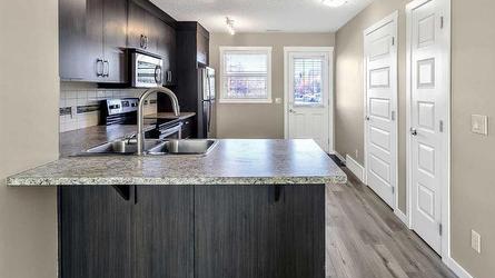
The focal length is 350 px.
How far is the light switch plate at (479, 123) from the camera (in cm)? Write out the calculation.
Edge pixels: (479, 114), (479, 134)
Real span ~ 12.0 cm
Span in the image = 134 - 114 = 20 px
Distance from the camera = focal length * real span / span in the image = 350 * 12.0 / 20 = 210.0 cm
